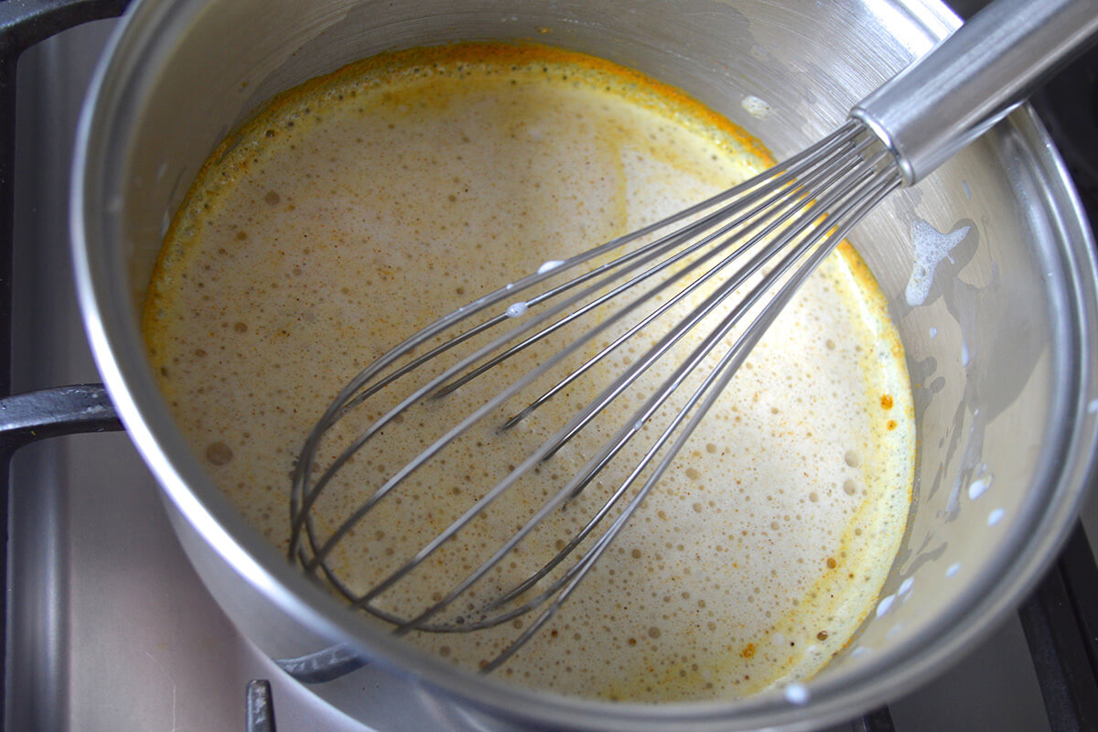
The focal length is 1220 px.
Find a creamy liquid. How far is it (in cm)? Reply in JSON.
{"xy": [484, 220], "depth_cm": 27.5}
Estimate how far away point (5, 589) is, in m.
0.222
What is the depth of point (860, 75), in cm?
26.5
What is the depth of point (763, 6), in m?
0.267
